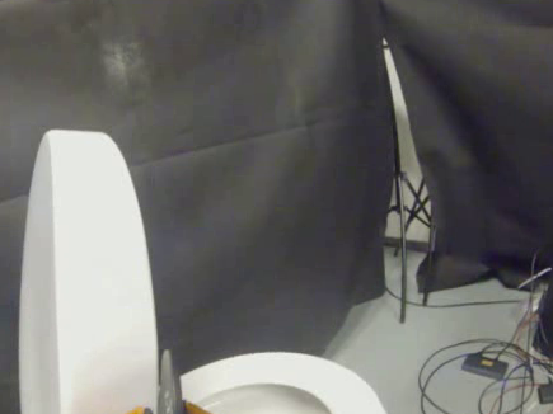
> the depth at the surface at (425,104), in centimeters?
123.6 centimeters
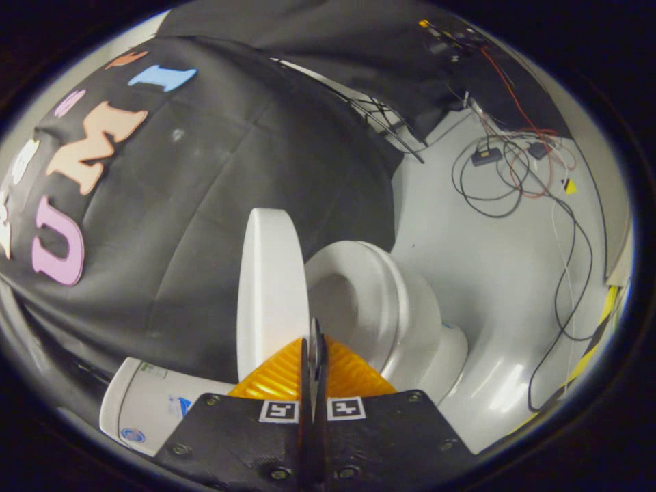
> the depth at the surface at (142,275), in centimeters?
50.6 centimeters
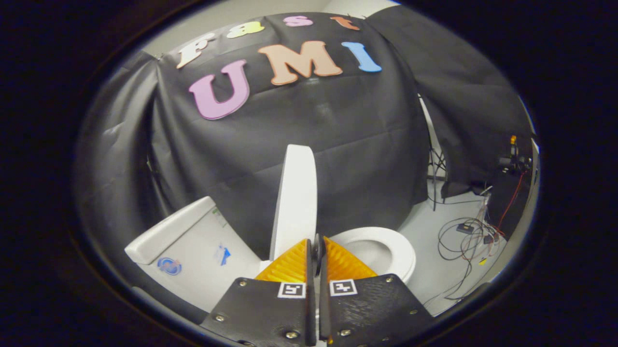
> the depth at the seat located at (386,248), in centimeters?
38.0 centimeters
